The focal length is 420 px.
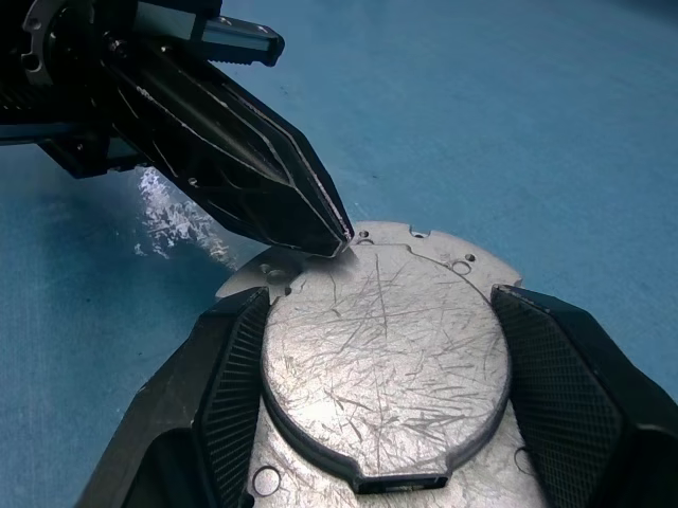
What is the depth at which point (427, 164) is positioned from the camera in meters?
0.207

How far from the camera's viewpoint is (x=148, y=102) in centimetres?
9.7

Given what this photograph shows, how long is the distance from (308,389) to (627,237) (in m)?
0.158

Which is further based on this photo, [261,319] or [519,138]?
[519,138]

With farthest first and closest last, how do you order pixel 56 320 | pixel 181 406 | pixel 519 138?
pixel 519 138, pixel 56 320, pixel 181 406

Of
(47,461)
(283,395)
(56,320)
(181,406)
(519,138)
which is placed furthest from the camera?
(519,138)

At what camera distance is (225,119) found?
0.313 feet

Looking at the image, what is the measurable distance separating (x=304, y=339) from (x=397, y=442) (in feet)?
0.095

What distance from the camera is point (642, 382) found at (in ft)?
0.208

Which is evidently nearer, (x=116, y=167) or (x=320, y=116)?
(x=116, y=167)

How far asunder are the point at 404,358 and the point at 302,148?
5.4 cm

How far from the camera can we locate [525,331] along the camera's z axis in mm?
85

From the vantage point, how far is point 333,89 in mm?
252

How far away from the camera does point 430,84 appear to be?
0.263m

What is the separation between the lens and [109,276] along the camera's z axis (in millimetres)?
155

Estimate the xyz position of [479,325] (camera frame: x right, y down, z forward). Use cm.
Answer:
(3.3, 1.6, 9.4)

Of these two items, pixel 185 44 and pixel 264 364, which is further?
pixel 185 44

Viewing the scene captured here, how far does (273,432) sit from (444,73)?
261mm

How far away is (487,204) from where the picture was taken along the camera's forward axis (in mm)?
186

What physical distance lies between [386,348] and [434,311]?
0.016 m

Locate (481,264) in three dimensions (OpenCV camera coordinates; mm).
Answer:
(40, 3, 112)

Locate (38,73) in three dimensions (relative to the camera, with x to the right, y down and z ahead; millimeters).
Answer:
(-72, -45, 101)

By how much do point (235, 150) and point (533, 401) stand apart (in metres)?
0.081
